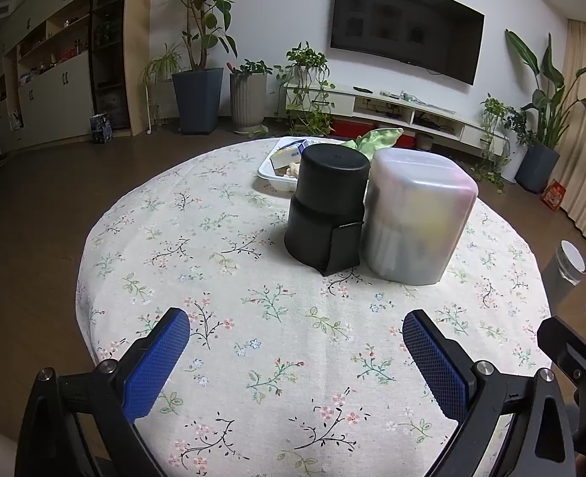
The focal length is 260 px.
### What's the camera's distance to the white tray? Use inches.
15.4in

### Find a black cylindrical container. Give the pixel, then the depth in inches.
331,204, 9.4in

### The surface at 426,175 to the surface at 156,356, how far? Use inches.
9.3in

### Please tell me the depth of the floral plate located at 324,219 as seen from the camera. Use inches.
I can't answer that: there isn't a floral plate in the photo.

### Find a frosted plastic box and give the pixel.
419,217

